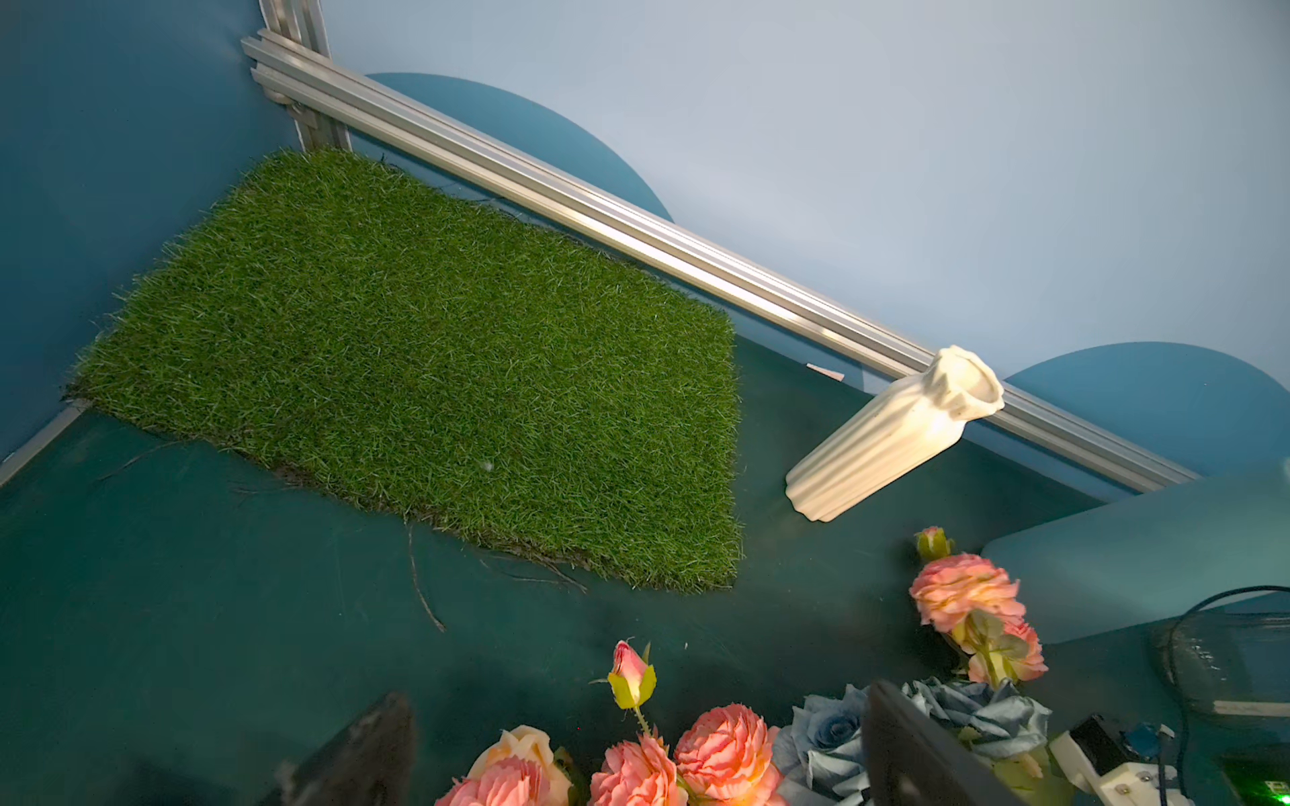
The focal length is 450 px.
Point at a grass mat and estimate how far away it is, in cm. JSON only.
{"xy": [418, 365], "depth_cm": 36.4}
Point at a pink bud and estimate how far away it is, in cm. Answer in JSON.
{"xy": [632, 674], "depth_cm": 26.4}
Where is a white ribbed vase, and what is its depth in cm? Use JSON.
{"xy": [893, 431], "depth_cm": 31.5}
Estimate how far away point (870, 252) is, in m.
0.431
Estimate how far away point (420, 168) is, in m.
0.457
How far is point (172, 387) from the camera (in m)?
0.307
